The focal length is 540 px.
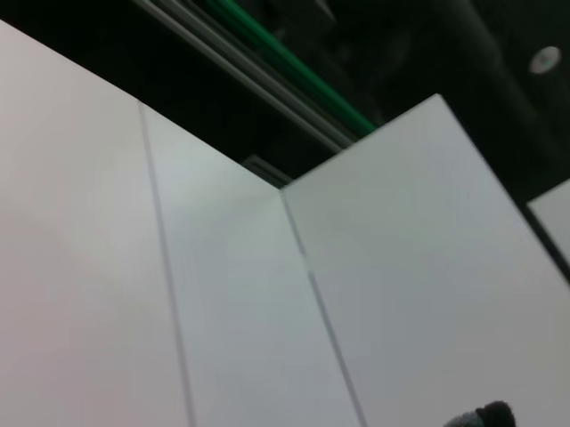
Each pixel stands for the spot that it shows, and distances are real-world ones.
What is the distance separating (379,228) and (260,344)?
0.342m

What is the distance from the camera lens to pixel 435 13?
223.5cm

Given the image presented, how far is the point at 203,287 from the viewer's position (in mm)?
703

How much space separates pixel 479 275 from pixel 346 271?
22.5 centimetres

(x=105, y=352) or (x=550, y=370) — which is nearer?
(x=105, y=352)

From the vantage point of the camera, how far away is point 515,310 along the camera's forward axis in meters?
0.787

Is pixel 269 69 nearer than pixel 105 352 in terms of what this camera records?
No

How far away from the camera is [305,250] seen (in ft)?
3.384

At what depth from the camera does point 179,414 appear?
547 mm

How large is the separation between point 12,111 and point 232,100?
135.9 centimetres

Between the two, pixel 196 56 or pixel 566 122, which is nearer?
pixel 196 56

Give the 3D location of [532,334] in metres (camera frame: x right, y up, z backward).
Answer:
(0.352, -0.164, -0.762)

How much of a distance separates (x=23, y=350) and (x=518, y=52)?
2.572 meters

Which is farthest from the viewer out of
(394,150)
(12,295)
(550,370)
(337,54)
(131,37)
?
(337,54)

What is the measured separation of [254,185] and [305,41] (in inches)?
48.70

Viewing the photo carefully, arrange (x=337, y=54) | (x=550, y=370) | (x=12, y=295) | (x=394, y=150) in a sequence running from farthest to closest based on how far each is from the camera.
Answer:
1. (x=337, y=54)
2. (x=394, y=150)
3. (x=550, y=370)
4. (x=12, y=295)

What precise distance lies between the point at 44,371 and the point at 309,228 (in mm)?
655

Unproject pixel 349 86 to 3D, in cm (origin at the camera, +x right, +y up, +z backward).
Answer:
(30.9, 57.0, -238.8)

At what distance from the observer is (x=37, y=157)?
58.9 centimetres

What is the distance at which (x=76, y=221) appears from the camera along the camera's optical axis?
1.907ft

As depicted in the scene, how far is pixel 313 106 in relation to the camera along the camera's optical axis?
210.4 cm

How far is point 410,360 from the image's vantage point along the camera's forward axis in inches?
32.97

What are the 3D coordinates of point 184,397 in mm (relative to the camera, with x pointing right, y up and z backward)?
(-98, -188, -567)
